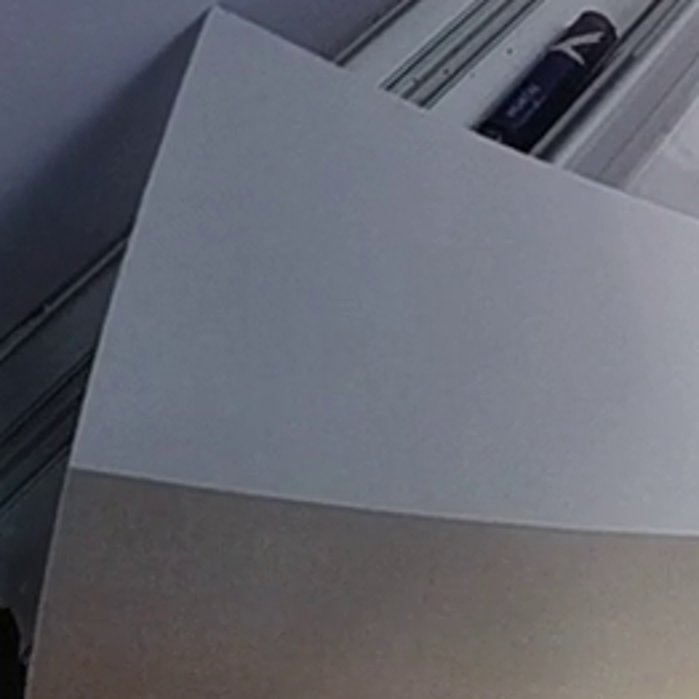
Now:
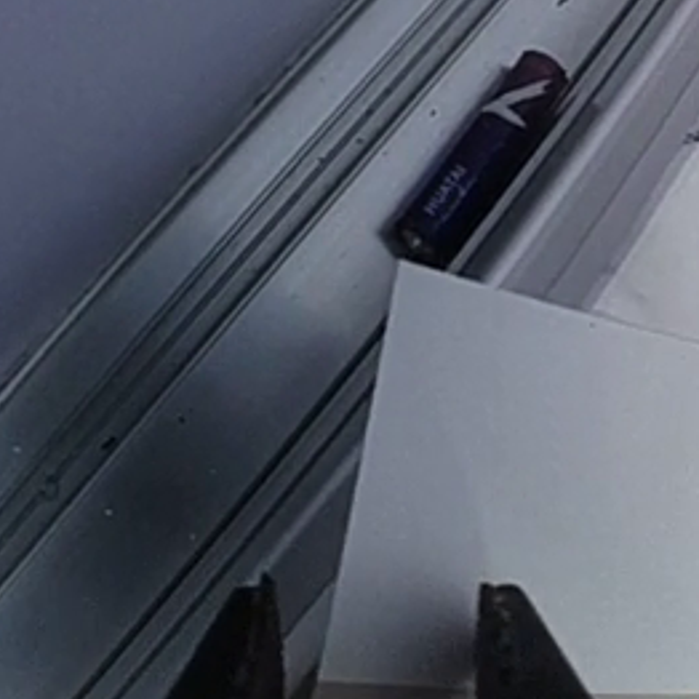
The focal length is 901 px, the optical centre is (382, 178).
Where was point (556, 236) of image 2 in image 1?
[619, 118]
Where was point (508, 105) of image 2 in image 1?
[571, 46]
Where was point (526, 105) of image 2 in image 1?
[586, 48]
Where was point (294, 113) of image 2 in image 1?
[403, 34]
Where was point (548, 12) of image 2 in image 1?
out of view
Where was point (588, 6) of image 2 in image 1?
out of view
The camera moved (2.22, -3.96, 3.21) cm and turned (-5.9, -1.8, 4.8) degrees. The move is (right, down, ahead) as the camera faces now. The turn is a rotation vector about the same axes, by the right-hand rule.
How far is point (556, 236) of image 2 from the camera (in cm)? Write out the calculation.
Match in image 1: (619, 118)
Lens distortion: small
With the camera's turn undone = (619, 118) rotated by (5.9, 1.8, -4.8) degrees = (643, 2)
Parallax in y = 2 - 236 = -234 px
Pixels from centre = 2 - 178 = -176 px
Depth = (focal length * move down - pixels from centre * move ahead) / parallax = (901 * (-3.96) - (-176) * 3.21) / (-234) = (-3567.96 - (-564.96)) / (-234) = -3003 / (-234) = 12.8 cm
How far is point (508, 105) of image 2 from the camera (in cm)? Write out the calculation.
Match in image 1: (571, 46)
Lens distortion: small
With the camera's turn undone = (571, 46) rotated by (5.9, 1.8, -4.8) degrees = (589, -69)
Parallax in y = -69 - 105 = -174 px
Pixels from centre = -69 - 178 = -247 px
Depth = (focal length * move down - pixels from centre * move ahead) / parallax = (901 * (-3.96) - (-247) * 3.21) / (-174) = (-3567.96 - (-792.87)) / (-174) = -2775.09 / (-174) = 15.9 cm
